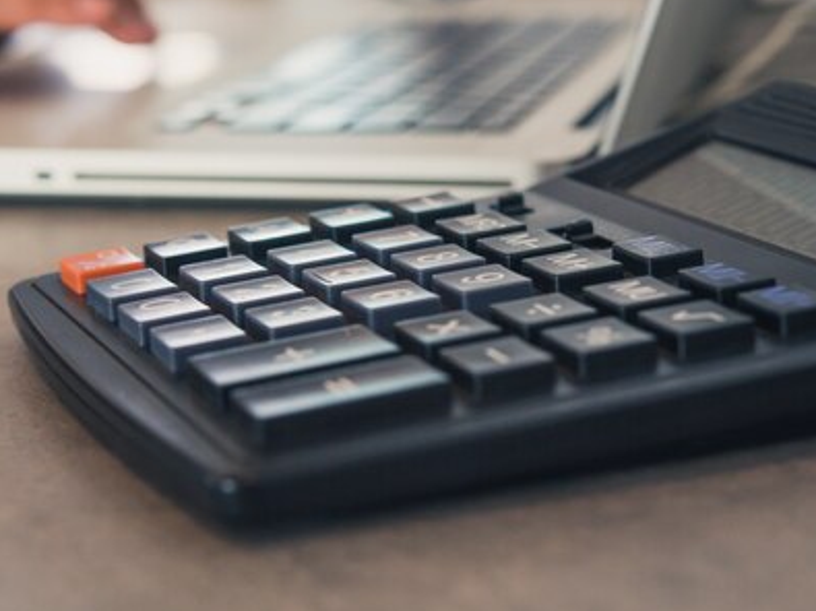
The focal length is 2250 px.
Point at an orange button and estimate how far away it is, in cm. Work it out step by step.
Pixel: (96, 267)
Edge pixels: (60, 275), (139, 256)
Size in pixels = √((139 - 60)² + (275 - 256)²) = 81 px
Real size ≈ 1.4 cm
Distance from the camera = focal length · real size / size in pixels = 2250 · 1.4 / 81 = 38.9 cm
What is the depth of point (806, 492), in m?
0.335
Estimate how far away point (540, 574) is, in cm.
31.4
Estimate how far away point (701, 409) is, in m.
0.335
